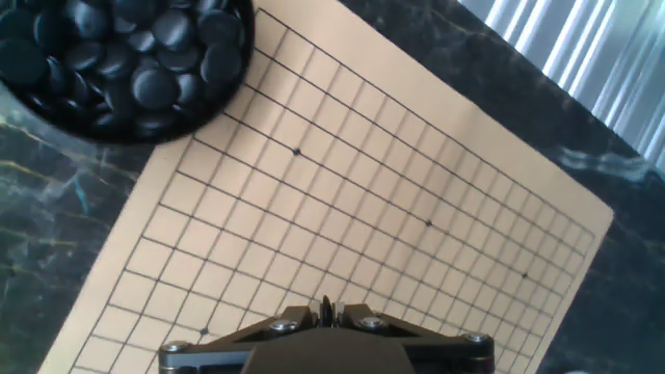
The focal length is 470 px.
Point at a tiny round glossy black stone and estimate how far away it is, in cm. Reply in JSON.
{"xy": [156, 88], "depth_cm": 24.7}
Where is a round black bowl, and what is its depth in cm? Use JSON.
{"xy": [192, 114], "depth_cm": 25.8}
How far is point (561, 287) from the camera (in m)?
0.49
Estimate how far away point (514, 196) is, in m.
0.43
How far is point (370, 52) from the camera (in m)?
0.34
